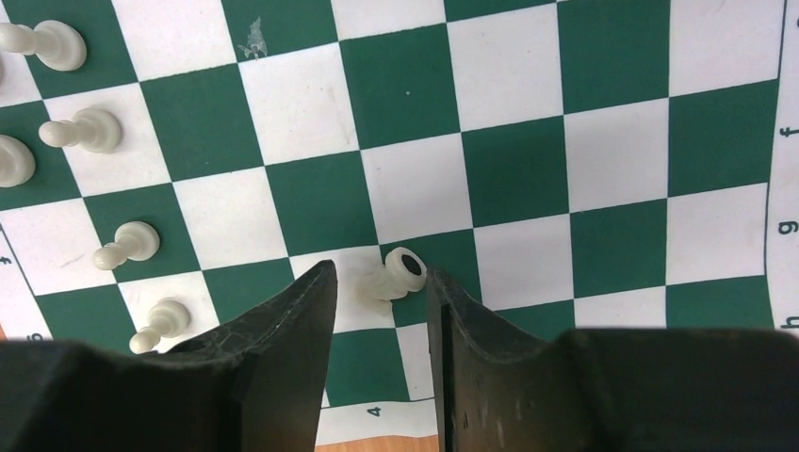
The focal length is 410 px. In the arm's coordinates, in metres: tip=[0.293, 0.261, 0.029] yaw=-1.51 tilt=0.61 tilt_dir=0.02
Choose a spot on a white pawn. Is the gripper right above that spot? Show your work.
White pawn: at (137, 240)
Where the gripper would land: (379, 261)
Gap right in the image: about -0.093 m
Gap up in the image: about 0.011 m
Image right, in the arm's axes = (cos(yaw), sin(yaw)) = (cos(-1.51), sin(-1.51)) = (0.061, -0.998)
Image up, in the arm's axes = (-sin(yaw), cos(yaw)) = (0.998, 0.061)
Move = gap right * image right + gap up * image up = -0.093 * (0.061, -0.998) + 0.011 * (0.998, 0.061) = (0.005, 0.093) m
New position = tip + move = (0.293, 0.261) + (0.005, 0.093) = (0.298, 0.354) m
Length of the move = sqrt(0.005^2 + 0.093^2) = 0.093 m
Lined up (within 0.02 m)? 0.093 >= 0.02, so no
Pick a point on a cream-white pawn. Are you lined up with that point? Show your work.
Cream-white pawn: at (92, 131)
Where the gripper would land: (379, 261)
Gap right in the image: about -0.100 m
Gap up in the image: about 0.052 m
Image right, in the arm's axes = (cos(yaw), sin(yaw)) = (cos(-1.51), sin(-1.51)) = (0.061, -0.998)
Image up, in the arm's axes = (-sin(yaw), cos(yaw)) = (0.998, 0.061)
Move = gap right * image right + gap up * image up = -0.100 * (0.061, -0.998) + 0.052 * (0.998, 0.061) = (0.046, 0.103) m
New position = tip + move = (0.293, 0.261) + (0.046, 0.103) = (0.339, 0.364) m
Length of the move = sqrt(0.046^2 + 0.103^2) = 0.113 m
Lined up (within 0.02 m)? 0.113 >= 0.02, so no
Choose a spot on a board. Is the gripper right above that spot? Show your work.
Board: at (542, 140)
Where the gripper would land: (379, 261)
Gap right in the image: about 0.060 m
Gap up in the image: about 0.046 m
Image right, in the arm's axes = (cos(yaw), sin(yaw)) = (cos(-1.51), sin(-1.51)) = (0.061, -0.998)
Image up, in the arm's axes = (-sin(yaw), cos(yaw)) = (0.998, 0.061)
Move = gap right * image right + gap up * image up = 0.060 * (0.061, -0.998) + 0.046 * (0.998, 0.061) = (0.050, -0.057) m
New position = tip + move = (0.293, 0.261) + (0.050, -0.057) = (0.343, 0.204) m
Length of the move = sqrt(0.050^2 + (-0.057)^2) = 0.076 m
Lined up (within 0.02 m)? 0.076 >= 0.02, so no
